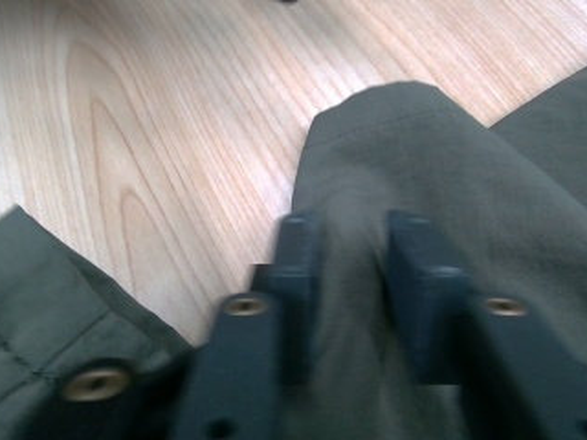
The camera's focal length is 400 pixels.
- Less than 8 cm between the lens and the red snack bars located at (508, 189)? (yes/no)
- not in frame
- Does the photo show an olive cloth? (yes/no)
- yes
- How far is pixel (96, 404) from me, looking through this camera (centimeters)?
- ~5.5 cm
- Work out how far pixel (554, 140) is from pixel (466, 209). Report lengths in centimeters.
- ~5.0 cm
